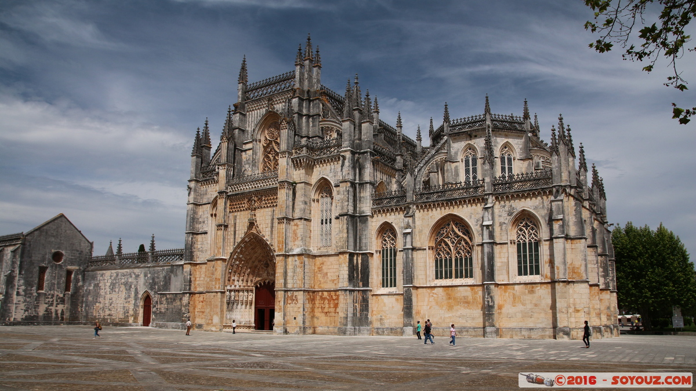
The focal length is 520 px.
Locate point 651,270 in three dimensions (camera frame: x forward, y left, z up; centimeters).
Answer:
(4097, -2387, -589)

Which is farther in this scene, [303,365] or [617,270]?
[617,270]

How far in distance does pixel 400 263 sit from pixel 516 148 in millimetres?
14310

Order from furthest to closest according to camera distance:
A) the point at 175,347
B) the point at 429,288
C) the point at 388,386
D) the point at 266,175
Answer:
the point at 266,175 → the point at 429,288 → the point at 175,347 → the point at 388,386

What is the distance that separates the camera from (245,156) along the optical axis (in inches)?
1626

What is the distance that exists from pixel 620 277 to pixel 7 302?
5090 cm

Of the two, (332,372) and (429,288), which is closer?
(332,372)

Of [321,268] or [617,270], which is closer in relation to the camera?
[321,268]

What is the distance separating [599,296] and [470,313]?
8247mm

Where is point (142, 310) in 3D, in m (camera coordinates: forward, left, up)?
(44.16, 17.41, -9.75)

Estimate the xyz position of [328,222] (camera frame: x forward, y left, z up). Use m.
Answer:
(35.75, 1.34, -1.83)

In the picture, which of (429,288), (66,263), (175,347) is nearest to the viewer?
(175,347)

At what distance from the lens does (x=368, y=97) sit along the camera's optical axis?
35.8 metres

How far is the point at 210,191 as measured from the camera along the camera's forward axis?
1646 inches

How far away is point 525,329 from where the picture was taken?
28.2 m

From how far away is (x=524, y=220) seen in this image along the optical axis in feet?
96.6

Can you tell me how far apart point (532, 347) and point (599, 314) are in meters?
10.7

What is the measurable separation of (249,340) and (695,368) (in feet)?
67.7

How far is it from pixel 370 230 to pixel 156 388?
2406cm

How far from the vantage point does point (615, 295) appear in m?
36.2

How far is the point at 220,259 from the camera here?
38.7 m

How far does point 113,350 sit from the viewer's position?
20.6 meters

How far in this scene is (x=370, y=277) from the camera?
1331 inches
